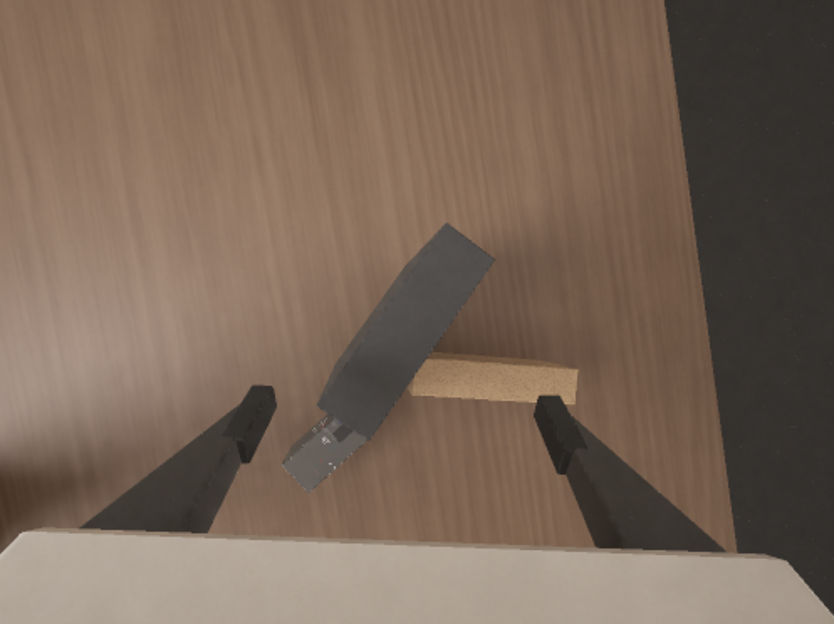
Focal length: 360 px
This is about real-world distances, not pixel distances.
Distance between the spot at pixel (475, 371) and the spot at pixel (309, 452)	13.0 centimetres
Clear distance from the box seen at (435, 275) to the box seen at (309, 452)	1.0 centimetres
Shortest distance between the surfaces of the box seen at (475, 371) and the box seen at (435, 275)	1.2 centimetres
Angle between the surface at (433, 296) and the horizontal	0°
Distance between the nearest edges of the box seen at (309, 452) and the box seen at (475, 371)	3.5 centimetres
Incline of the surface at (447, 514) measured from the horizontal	0°
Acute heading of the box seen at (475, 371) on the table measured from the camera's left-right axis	5°
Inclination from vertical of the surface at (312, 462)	90°
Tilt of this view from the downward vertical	9°
